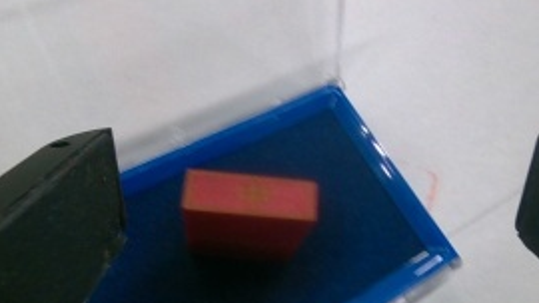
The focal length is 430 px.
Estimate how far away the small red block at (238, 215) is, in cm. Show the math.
True span ≈ 3.3 cm
Opposite edges: (181, 210), (316, 222)
Apparent span = sqrt((316 - 181)^2 + (222 - 210)^2) = 136 px
Distance from the camera = focal length * true span / apparent span = 430 * 3.3 / 136 = 10.4 cm
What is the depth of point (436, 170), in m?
0.186
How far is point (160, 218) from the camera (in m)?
0.144
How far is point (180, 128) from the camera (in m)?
0.174
